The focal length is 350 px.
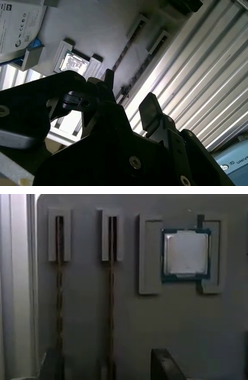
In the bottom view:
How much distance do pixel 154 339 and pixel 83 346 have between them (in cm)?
5.4

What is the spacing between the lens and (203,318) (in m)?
0.274

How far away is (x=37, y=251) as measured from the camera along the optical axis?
0.803ft

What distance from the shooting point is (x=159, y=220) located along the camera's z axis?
0.245 m

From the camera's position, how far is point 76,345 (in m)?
0.258

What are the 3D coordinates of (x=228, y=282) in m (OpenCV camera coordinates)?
(0.078, -0.004, 0.272)

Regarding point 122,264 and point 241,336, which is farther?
point 241,336

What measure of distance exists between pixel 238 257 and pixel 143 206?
8.3cm

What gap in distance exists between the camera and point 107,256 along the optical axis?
0.760 feet

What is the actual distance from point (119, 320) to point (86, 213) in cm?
8.3

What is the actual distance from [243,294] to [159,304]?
0.065 metres

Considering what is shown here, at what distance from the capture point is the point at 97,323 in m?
0.258

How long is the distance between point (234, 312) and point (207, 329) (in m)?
0.024

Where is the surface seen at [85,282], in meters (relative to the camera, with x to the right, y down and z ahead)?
(-0.029, -0.004, 0.251)

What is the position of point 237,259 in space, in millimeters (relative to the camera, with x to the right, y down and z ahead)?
(85, -21, 270)

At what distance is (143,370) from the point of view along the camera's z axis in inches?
10.69

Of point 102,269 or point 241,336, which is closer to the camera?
point 102,269

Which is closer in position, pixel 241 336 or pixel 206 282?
pixel 206 282

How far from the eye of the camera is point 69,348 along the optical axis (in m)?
0.258

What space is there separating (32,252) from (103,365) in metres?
0.098

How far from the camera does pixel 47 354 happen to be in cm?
14.4
